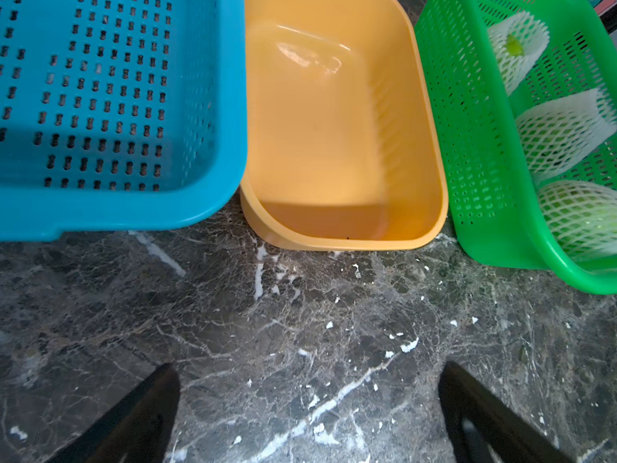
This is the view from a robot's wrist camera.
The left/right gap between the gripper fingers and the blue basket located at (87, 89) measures 0.161 metres left.
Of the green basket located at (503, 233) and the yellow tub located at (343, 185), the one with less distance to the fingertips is the yellow tub.
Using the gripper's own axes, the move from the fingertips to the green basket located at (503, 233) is 0.168 metres right, 0.022 metres down and 0.138 metres forward.
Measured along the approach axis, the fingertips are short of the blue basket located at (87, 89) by 0.156 metres.
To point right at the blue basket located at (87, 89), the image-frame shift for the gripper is up.
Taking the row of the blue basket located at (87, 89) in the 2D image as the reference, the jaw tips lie below it.
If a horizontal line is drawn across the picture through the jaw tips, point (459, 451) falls below it.
